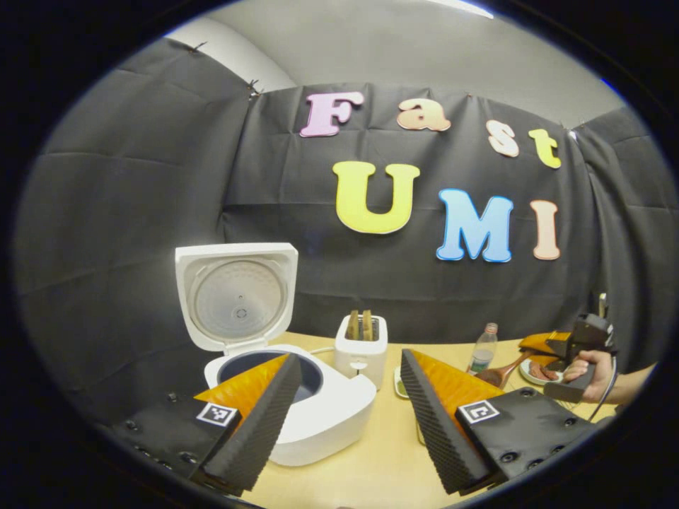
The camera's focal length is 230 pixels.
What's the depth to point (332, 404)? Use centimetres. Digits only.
27.7
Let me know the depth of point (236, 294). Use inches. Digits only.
15.9
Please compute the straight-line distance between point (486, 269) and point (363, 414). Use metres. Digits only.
0.818
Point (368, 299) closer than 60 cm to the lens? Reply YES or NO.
NO
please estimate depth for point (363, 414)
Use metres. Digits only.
0.270
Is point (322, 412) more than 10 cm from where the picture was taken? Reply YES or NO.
YES
